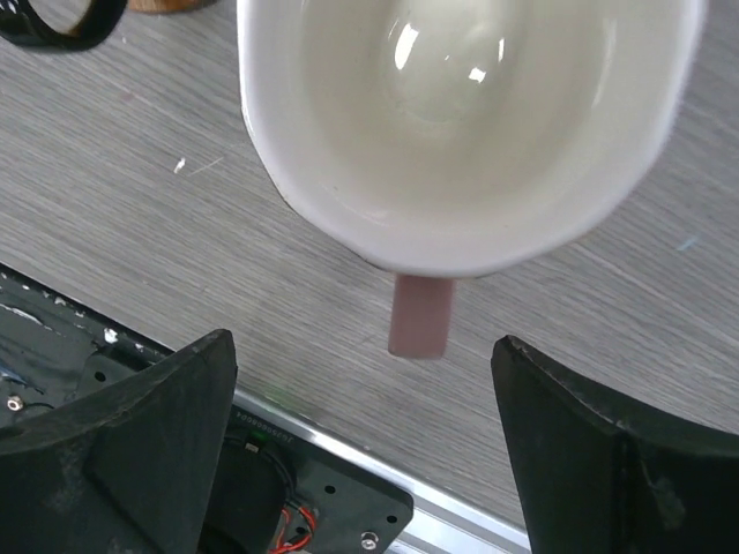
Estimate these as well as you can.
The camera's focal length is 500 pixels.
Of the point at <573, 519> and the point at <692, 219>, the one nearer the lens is the point at <573, 519>.
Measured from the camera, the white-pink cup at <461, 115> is 8 inches away.
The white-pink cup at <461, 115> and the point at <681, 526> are 7 inches apart.
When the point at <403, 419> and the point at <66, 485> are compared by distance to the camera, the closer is the point at <66, 485>.
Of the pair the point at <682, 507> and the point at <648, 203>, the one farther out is the point at <648, 203>.
